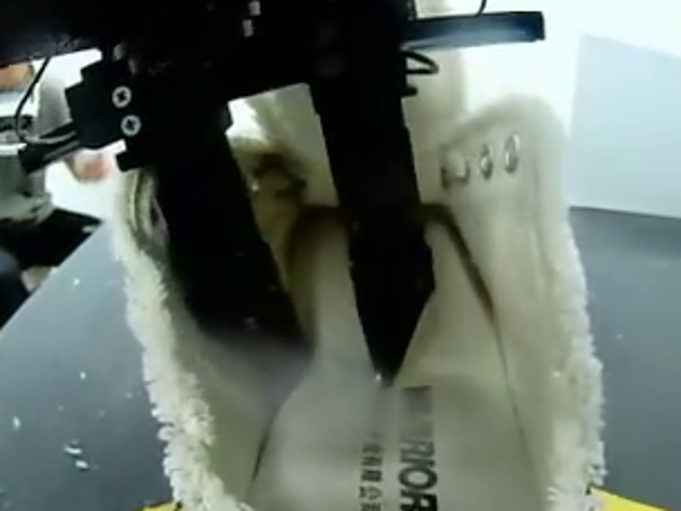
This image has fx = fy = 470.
Relative to the camera, the spot at pixel (x=679, y=113) sits at a depth of 29.8cm.
The photo places the spot at pixel (x=630, y=75) at a depth of 29.5cm.
From where the picture was taken, the spot at pixel (x=346, y=382) is about 13.1cm away.
From the viewpoint of this photo, the spot at pixel (x=48, y=458) is 13.4cm away.
The camera's distance to the spot at pixel (x=265, y=426) comes out to 11.4cm.
The spot at pixel (x=635, y=151) has a depth from the camera of 32.0cm.
